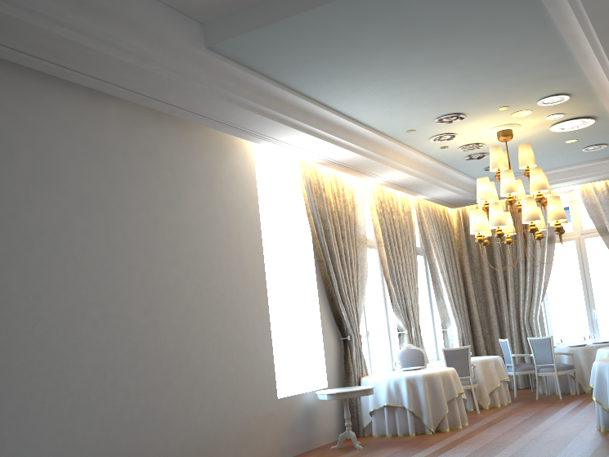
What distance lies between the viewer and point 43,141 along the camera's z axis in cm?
664

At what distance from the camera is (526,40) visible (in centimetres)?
763

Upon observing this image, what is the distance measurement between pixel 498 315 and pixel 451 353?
429cm

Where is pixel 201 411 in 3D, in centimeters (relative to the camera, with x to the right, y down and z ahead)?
(-113, 201, 792)

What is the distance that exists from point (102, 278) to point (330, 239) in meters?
4.62

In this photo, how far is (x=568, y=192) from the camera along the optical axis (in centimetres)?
1561

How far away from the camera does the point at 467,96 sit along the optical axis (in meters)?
9.28

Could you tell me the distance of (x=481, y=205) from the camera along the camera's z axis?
1626 cm

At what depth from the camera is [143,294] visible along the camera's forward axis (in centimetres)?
744

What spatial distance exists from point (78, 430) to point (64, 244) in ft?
5.51

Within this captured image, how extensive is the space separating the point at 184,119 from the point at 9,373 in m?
3.75

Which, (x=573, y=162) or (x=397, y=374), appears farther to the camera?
(x=573, y=162)

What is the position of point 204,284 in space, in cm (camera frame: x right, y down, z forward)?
(-115, 65, 836)

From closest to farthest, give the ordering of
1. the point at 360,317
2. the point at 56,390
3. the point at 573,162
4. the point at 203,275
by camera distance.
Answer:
the point at 56,390 < the point at 203,275 < the point at 360,317 < the point at 573,162

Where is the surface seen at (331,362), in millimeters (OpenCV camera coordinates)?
(398, 1982, 10685)

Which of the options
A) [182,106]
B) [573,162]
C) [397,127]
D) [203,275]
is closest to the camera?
[182,106]

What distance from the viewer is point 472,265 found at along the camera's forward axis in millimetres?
16254

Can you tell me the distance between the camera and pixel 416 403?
1023cm

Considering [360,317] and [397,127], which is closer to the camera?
[397,127]

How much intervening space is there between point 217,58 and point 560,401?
8612 millimetres

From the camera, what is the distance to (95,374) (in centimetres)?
669

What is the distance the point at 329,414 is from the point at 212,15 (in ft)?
19.6

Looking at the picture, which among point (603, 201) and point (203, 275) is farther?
point (603, 201)
